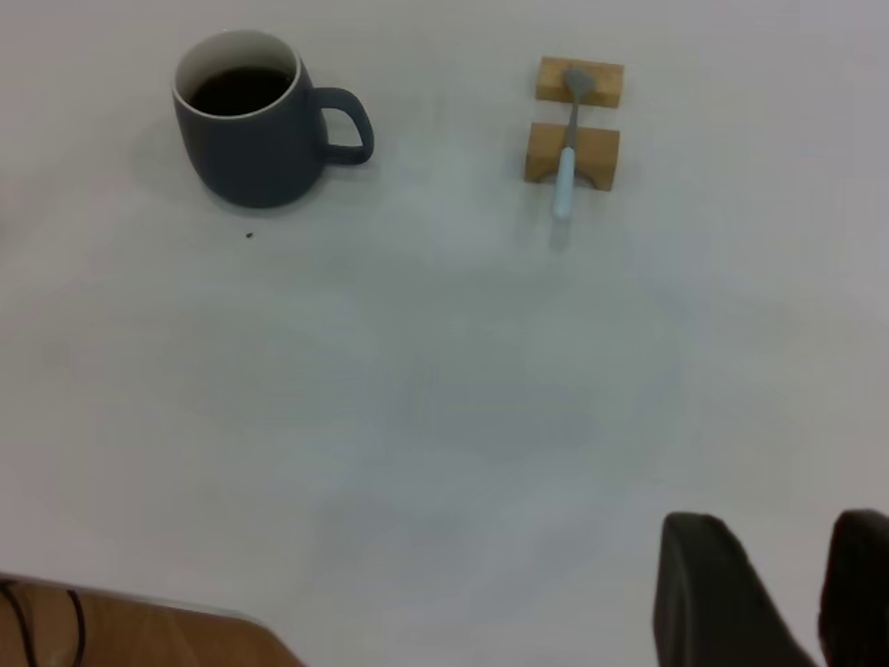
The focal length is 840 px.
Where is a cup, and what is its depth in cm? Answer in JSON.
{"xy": [252, 146], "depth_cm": 53.3}
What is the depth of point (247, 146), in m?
0.532
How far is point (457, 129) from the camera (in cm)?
62.8
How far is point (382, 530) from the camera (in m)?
0.482
